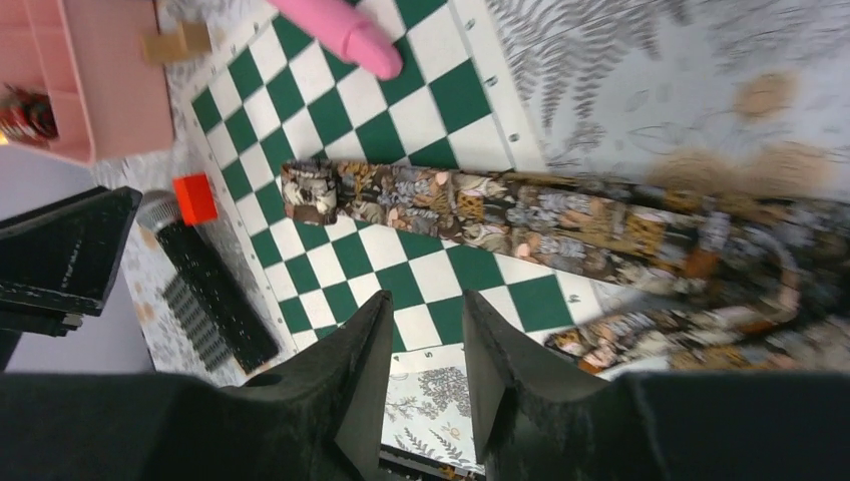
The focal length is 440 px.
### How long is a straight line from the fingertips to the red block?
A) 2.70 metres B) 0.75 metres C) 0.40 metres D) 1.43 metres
C

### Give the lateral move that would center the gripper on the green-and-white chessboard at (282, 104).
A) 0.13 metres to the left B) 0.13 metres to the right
A

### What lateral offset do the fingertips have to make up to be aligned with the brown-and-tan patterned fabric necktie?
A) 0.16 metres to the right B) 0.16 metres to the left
A

